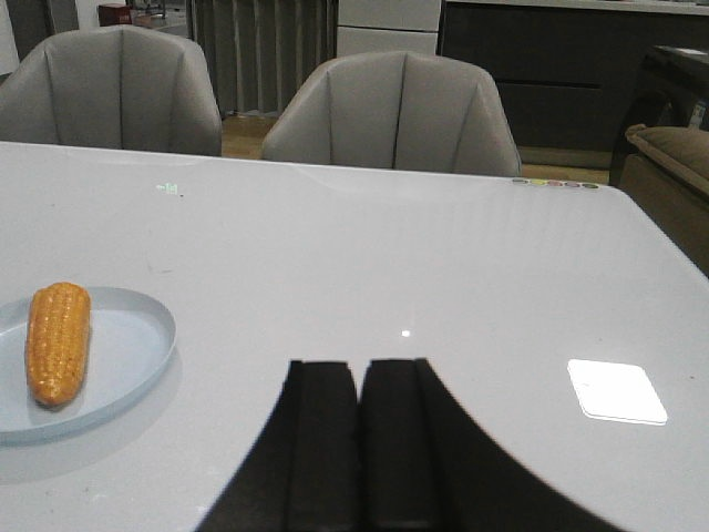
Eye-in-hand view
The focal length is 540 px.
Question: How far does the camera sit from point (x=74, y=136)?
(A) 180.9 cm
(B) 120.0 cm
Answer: (B)

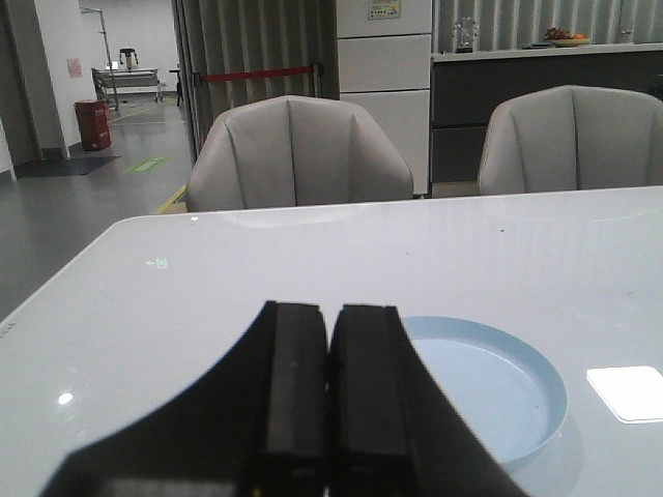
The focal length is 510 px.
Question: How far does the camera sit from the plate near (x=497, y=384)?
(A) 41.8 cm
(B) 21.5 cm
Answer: (A)

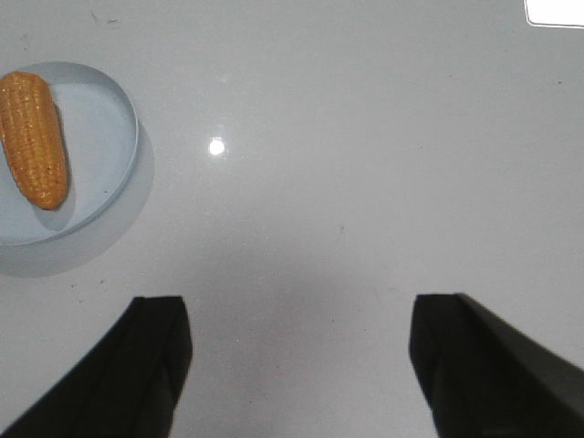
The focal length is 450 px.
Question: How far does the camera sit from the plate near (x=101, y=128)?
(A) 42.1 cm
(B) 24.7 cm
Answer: (A)

